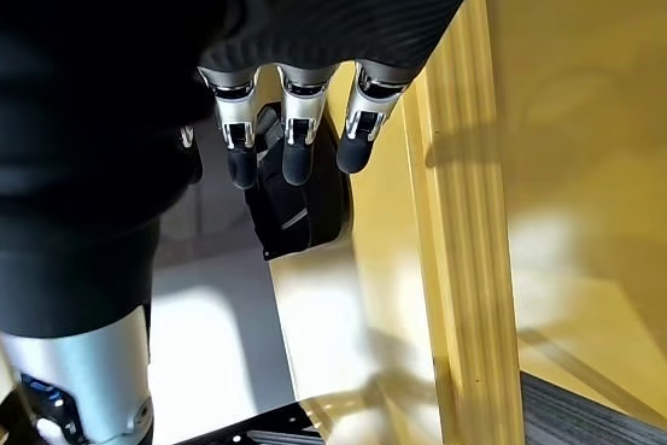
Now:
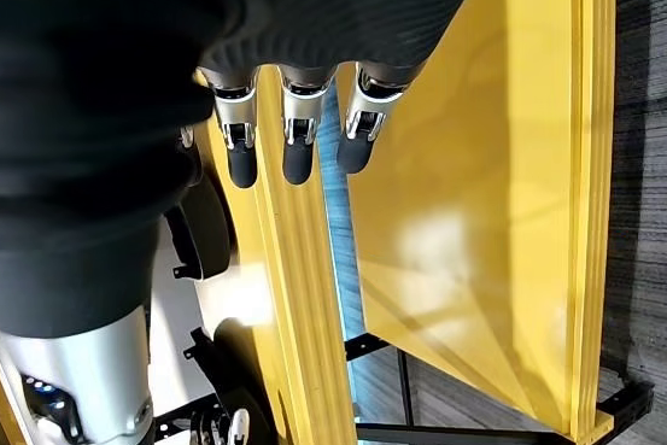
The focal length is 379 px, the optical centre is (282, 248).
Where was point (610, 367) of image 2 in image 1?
out of view
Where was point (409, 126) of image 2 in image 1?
[531, 98]
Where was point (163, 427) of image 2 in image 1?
[236, 438]
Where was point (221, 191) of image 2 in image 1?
[335, 143]
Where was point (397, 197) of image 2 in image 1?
[511, 184]
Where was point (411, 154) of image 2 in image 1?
[533, 131]
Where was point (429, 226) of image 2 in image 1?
[559, 214]
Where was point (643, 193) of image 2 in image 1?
out of view
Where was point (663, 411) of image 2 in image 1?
out of view
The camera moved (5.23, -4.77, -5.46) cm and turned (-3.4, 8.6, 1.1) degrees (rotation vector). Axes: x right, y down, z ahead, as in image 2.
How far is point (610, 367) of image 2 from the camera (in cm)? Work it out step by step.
In image 1: out of view, so can't triangulate
Depth by eye ≈ 57.6 cm
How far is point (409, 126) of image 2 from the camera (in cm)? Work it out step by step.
In image 1: (531, 98)
Lens distortion: small
Without the rotation = (531, 98) rotated by (3.4, -8.6, -1.1) degrees = (458, 81)
Disparity in x = 458 - 409 = 49 px
Pixels from centre = 458 - 282 = 176 px
Depth = (focal length × move right - pixels from centre × move ahead) / disparity = (379 × 5.23 - 176 × (-5.46)) / 49 = (1982.17 - (-960.96)) / 49 = 2943.13 / 49 = 60.1 cm
